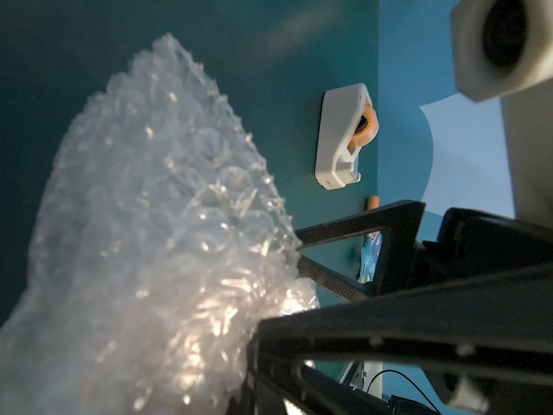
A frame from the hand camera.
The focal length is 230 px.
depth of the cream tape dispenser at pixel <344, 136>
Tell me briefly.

About 280 millimeters.

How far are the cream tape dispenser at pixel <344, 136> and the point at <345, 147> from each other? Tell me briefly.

13 millimeters

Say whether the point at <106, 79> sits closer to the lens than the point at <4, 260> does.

Nope

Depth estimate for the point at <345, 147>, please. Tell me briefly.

I'd say 287 millimeters.

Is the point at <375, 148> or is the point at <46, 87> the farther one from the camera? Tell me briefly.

The point at <375, 148> is the more distant one.

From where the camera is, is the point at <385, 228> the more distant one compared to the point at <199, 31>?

Nope

